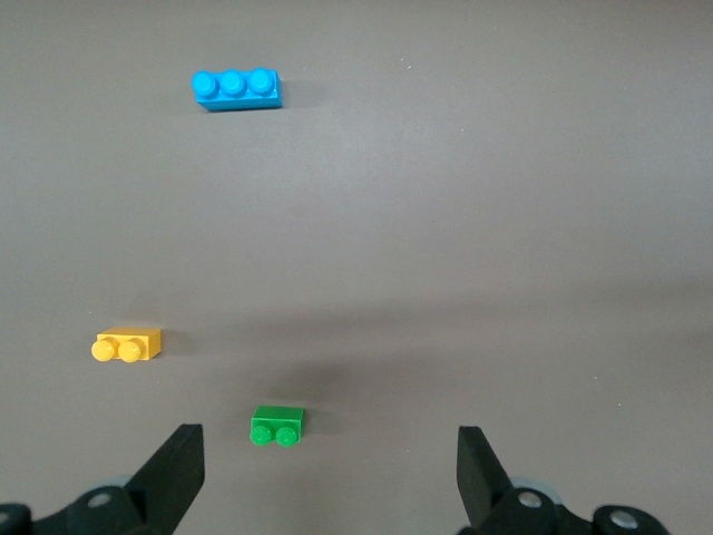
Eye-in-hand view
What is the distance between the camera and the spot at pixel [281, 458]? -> 23.3 in
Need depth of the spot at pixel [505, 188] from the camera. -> 21.8 in
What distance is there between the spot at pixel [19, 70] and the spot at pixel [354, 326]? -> 20.3 in
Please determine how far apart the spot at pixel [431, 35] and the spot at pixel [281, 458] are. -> 23.1 in
